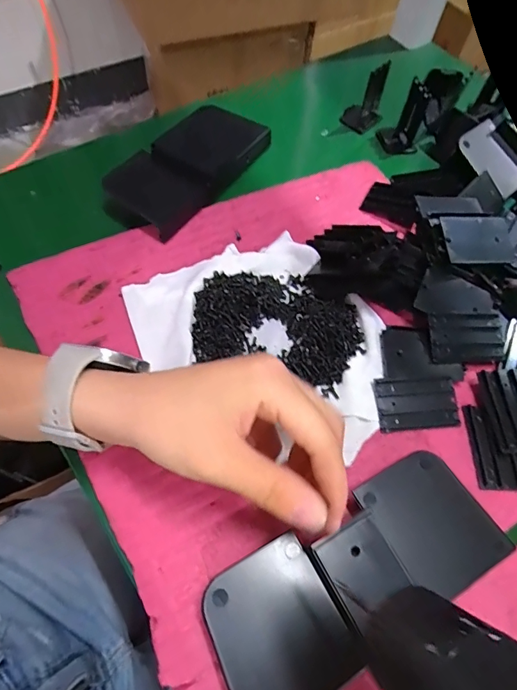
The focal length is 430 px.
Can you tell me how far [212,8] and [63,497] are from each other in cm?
109.9

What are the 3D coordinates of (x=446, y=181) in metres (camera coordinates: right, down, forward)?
(0.170, -0.148, 0.391)

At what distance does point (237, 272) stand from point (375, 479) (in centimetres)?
17.4

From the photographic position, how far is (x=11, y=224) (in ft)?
1.286

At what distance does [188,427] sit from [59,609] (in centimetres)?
31.1

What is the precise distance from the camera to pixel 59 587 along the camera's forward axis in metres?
0.402

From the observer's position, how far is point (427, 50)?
20.20 inches

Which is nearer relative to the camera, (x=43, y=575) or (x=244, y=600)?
(x=244, y=600)

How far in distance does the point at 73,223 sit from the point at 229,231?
0.172 meters

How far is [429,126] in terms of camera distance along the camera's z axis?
46.1 cm

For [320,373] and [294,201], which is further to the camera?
[294,201]

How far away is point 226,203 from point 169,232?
0.183 ft

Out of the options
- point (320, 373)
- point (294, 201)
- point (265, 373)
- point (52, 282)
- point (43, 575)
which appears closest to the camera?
point (265, 373)

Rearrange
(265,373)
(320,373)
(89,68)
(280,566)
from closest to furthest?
(265,373), (280,566), (320,373), (89,68)

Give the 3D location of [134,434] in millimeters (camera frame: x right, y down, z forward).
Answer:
(-58, 42, 203)

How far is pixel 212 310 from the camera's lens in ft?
0.990

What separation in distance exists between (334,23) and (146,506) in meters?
1.441

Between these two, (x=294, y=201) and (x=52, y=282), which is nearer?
(x=52, y=282)

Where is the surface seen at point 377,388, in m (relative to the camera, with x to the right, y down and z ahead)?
(0.079, 0.029, 0.287)

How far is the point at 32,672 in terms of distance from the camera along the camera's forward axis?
312mm

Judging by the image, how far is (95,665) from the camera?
0.374 m

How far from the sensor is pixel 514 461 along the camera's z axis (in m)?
0.274

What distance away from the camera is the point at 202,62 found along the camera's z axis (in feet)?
3.398
